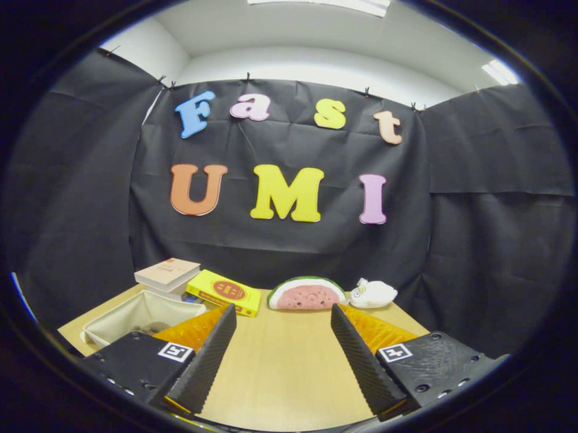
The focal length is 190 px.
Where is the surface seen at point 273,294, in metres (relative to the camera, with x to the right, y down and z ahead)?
(-0.060, 0.329, 0.662)

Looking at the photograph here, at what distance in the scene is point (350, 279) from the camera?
97.6 centimetres

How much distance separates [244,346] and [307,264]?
2.011 ft

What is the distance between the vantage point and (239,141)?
981 mm

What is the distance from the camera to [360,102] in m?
1.01

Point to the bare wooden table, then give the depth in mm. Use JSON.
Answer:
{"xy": [286, 361], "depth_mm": 354}

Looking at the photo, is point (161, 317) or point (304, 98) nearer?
point (161, 317)

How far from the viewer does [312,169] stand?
0.98 meters

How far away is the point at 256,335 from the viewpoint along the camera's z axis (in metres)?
0.47

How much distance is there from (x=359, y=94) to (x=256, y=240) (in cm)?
128.4

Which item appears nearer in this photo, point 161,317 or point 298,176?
point 161,317

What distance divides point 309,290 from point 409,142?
46.12 inches

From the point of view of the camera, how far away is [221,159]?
0.98 meters

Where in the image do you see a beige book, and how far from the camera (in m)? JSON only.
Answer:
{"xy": [168, 273], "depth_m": 0.610}

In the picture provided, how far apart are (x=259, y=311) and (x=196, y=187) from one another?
793 mm

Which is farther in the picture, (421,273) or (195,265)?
(421,273)

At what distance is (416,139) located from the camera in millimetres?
1002

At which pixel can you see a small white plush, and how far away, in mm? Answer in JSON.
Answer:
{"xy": [373, 293], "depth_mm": 634}

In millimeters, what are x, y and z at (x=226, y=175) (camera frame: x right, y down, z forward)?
(-332, -249, 979)

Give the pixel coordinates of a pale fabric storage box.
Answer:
[141,313]

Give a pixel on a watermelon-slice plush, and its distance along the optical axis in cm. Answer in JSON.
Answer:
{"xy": [305, 294], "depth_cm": 64.0}

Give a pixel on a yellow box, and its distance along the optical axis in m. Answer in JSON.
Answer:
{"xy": [224, 292], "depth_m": 0.617}

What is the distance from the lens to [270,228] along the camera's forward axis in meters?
0.97
